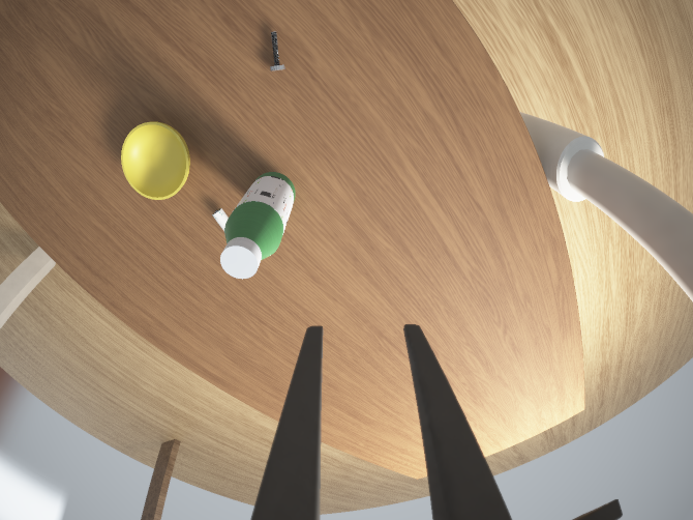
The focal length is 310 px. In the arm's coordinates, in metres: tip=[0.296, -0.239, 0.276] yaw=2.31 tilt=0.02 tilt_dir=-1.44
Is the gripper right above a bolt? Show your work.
Bolt: at (275, 53)
Spot straight below the gripper: (347, 152)
Error right in the picture ≈ -0.070 m
Error up in the picture ≈ 0.110 m
Picture right, in the arm's axes = (cos(yaw), sin(yaw)) = (cos(2.31), sin(2.31)) = (-0.674, 0.739)
Picture up, in the arm's axes = (-sin(yaw), cos(yaw)) = (-0.739, -0.674)
Move = error right × picture right + error up × picture up = -0.070 × (-0.674, 0.739) + 0.110 × (-0.739, -0.674) = (-0.034, -0.126) m
Goal = tip + move = (0.296, -0.239) + (-0.034, -0.126) = (0.262, -0.365) m
Distance to move = √((-0.034)² + (-0.126)²) = 0.131 m
Lined up (within 0.02 m)? 0.131 ≥ 0.02, so no
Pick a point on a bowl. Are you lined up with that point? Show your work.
Bowl: at (155, 161)
Spot straight below the gripper: (347, 152)
Error right in the picture ≈ -0.227 m
Error up in the picture ≈ 0.009 m, after correcting for the viewing angle (in raw pixels, the point is below the landing spot)
Picture right, in the arm's axes = (cos(yaw), sin(yaw)) = (cos(2.31), sin(2.31)) = (-0.674, 0.739)
Picture up, in the arm's axes = (-sin(yaw), cos(yaw)) = (-0.739, -0.674)
Move = error right × picture right + error up × picture up = -0.227 × (-0.674, 0.739) + 0.009 × (-0.739, -0.674) = (0.146, -0.174) m
Goal = tip + move = (0.296, -0.239) + (0.146, -0.174) = (0.442, -0.413) m
Distance to move = √(0.146² + (-0.174)²) = 0.227 m
Lined up (within 0.02 m)? 0.227 ≥ 0.02, so no
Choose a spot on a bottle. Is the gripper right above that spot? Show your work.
Bottle: at (257, 224)
Spot straight below the gripper: (347, 152)
Error right in the picture ≈ -0.074 m
Error up in the picture ≈ -0.029 m
Picture right, in the arm's axes = (cos(yaw), sin(yaw)) = (cos(2.31), sin(2.31)) = (-0.674, 0.739)
Picture up, in the arm's axes = (-sin(yaw), cos(yaw)) = (-0.739, -0.674)
Move = error right × picture right + error up × picture up = -0.074 × (-0.674, 0.739) + (-0.029) × (-0.739, -0.674) = (0.071, -0.035) m
Goal = tip + move = (0.296, -0.239) + (0.071, -0.035) = (0.367, -0.274) m
Distance to move = √(0.071² + (-0.035)²) = 0.079 m
Lined up (within 0.02 m)? 0.079 ≥ 0.02, so no
